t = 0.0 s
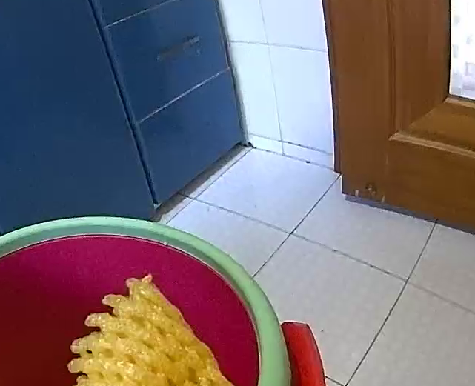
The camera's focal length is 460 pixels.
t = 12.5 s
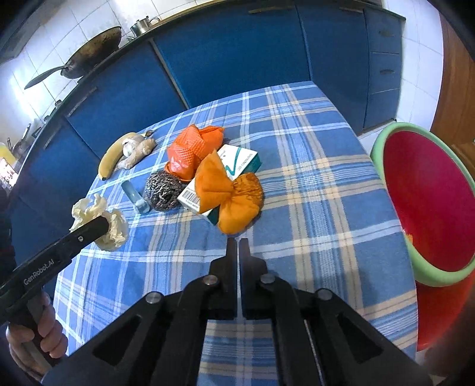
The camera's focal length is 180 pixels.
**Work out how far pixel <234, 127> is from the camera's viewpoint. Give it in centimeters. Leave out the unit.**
26.5

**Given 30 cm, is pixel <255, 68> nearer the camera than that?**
no

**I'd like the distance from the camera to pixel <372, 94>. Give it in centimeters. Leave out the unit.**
64.0

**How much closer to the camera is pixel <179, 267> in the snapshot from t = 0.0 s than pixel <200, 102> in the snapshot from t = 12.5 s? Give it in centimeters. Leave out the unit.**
22.0

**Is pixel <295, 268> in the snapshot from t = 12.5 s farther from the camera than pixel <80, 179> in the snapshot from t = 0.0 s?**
no

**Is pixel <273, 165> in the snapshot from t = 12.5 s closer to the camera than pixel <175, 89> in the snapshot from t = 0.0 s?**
yes

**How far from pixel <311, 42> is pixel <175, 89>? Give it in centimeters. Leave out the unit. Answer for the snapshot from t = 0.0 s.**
35.3

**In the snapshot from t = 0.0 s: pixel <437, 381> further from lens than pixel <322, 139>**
no

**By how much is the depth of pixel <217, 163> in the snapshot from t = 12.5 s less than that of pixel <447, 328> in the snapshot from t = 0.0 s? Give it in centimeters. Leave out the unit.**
67.1

